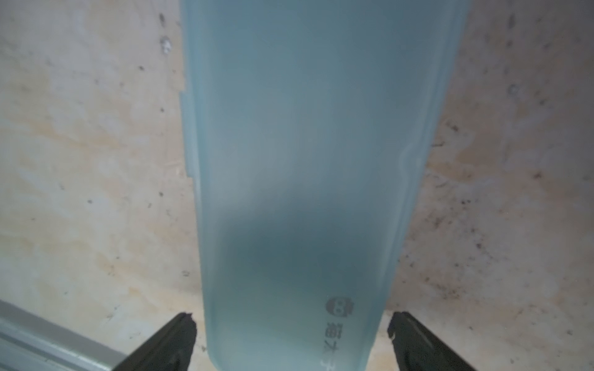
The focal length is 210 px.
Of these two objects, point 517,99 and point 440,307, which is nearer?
point 517,99

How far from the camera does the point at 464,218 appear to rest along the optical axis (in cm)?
8.5

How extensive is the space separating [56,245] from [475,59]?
0.648 feet

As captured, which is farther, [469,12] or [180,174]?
[180,174]

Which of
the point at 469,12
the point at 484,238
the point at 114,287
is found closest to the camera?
the point at 469,12

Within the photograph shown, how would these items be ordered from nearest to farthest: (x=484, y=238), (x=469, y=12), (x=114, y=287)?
(x=469, y=12) → (x=484, y=238) → (x=114, y=287)

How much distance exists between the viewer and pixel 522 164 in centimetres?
7.7

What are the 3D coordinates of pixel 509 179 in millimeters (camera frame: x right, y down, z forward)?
(83, -5, 79)

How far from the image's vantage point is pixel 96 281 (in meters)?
0.11

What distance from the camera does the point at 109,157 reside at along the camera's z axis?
0.291 feet

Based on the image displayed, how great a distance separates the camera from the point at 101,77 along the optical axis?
0.08m

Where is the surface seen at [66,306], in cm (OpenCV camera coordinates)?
(-13.1, 6.0, 11.9)

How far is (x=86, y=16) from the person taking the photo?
7.2 centimetres

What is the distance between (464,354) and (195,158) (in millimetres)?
157

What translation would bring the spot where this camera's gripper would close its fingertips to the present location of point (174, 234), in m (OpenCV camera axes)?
(-0.057, -0.033, 0.003)

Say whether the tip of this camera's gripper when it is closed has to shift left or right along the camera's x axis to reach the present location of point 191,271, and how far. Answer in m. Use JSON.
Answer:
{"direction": "left", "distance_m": 0.051}

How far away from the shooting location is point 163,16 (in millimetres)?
70

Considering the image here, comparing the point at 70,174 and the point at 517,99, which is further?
the point at 70,174

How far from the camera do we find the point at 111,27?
0.07 meters

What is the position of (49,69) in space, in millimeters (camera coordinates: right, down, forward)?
(-91, -44, 78)

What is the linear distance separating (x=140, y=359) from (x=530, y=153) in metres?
0.15

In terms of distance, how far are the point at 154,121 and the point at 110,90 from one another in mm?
18

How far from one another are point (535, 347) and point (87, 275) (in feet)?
0.76

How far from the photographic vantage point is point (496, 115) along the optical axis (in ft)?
0.24

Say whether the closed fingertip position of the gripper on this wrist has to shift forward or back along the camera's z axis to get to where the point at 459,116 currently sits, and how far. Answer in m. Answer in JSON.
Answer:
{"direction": "back", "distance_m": 0.021}

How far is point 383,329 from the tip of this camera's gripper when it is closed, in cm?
4.7
